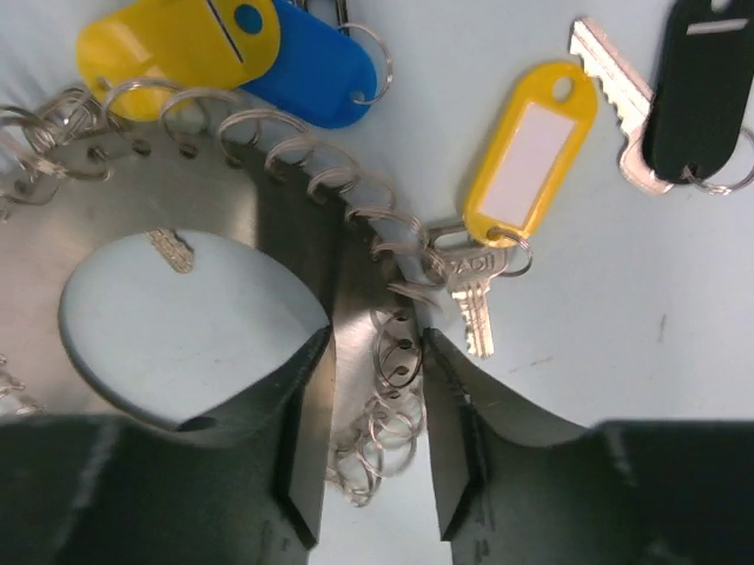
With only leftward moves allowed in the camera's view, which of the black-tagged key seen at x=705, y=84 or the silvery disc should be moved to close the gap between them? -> the black-tagged key
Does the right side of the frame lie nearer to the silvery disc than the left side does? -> no
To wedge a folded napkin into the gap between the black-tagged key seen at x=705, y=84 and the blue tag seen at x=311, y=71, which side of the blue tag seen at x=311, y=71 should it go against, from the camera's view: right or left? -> right
